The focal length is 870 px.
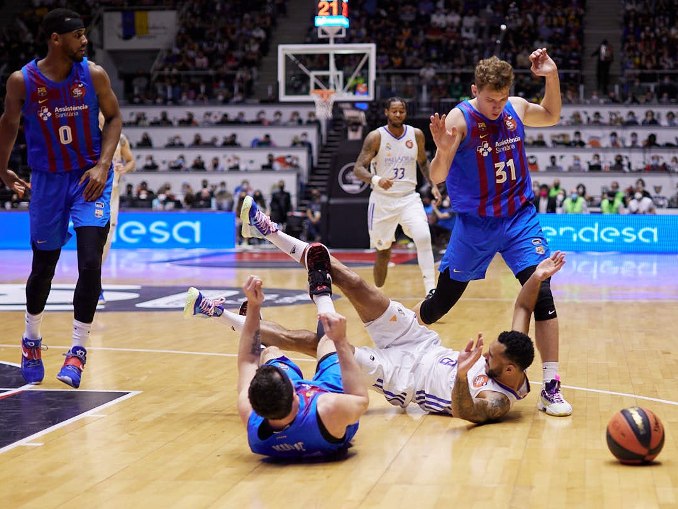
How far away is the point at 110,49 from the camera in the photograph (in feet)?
108

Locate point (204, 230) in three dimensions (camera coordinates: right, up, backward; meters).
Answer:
(-3.37, 0.61, -21.75)

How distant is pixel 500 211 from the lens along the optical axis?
5601 mm

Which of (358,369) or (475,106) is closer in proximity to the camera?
(358,369)

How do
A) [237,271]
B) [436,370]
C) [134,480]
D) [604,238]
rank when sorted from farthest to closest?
[604,238]
[237,271]
[436,370]
[134,480]

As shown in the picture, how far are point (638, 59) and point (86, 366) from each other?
1027 inches

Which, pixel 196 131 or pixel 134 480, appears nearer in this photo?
pixel 134 480

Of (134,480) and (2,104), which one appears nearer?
(134,480)

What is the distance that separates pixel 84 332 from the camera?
19.1ft

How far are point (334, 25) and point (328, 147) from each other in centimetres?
687

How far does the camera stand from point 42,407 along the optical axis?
204 inches

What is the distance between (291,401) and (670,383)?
10.6ft

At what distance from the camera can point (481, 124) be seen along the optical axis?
553 cm

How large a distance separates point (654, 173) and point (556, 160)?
277cm

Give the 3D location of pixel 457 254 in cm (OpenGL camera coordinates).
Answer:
(79, 0, -578)

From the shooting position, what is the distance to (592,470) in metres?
3.94

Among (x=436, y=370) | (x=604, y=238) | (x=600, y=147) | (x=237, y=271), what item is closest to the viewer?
(x=436, y=370)

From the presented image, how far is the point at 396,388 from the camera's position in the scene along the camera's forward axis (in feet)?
16.5

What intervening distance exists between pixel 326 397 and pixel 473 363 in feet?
2.60

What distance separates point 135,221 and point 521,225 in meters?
17.4

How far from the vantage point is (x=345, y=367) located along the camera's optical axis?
4121mm

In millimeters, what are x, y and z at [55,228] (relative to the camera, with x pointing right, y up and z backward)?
(-1900, 173, -5837)

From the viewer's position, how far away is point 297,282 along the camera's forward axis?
12903mm
